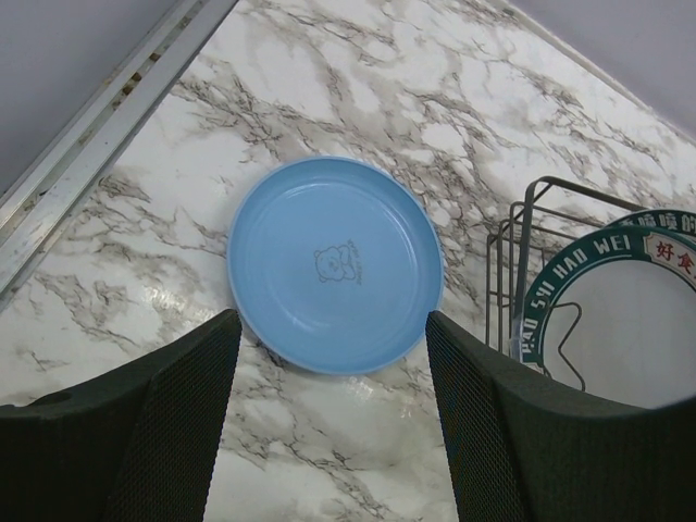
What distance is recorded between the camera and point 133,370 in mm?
93

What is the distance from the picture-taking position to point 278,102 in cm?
42.6

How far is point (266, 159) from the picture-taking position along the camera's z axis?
406mm

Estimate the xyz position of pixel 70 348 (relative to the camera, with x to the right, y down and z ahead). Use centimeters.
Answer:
(-20.9, 6.1, 31.4)

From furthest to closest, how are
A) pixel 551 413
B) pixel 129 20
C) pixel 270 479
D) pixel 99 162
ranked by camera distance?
pixel 129 20 > pixel 99 162 > pixel 270 479 > pixel 551 413

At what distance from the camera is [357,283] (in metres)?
0.396

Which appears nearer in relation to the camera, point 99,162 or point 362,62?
point 99,162

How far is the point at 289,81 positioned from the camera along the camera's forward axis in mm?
438

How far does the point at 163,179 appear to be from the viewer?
1.211ft

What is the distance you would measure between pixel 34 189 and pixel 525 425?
0.413 meters

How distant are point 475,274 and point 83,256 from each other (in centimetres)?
36.2

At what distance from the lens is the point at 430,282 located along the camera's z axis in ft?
1.328

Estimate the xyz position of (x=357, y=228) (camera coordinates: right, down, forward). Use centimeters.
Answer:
(0.6, -3.6, 41.1)

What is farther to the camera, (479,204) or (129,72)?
(479,204)

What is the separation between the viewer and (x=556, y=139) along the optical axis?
546 millimetres

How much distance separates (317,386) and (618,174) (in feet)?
1.625

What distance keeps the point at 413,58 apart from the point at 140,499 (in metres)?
0.526

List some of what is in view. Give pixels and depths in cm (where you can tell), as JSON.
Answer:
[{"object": "blue plate", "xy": [335, 263], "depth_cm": 39.5}, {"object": "rack", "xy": [511, 283]}]
